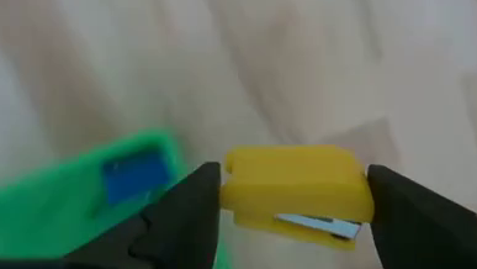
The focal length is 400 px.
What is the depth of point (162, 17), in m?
0.199
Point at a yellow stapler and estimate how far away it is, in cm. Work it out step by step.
Location: (296, 194)
Endpoints: (225, 181), (373, 202)
Span in pixels = √((373 - 225)² + (202 - 181)²) = 149 px
Real span ≈ 3.5 cm
Distance = focal length × real span / span in pixels = 400 × 3.5 / 149 = 9.4 cm
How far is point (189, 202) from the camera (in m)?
0.080
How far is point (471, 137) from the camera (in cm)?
22.0
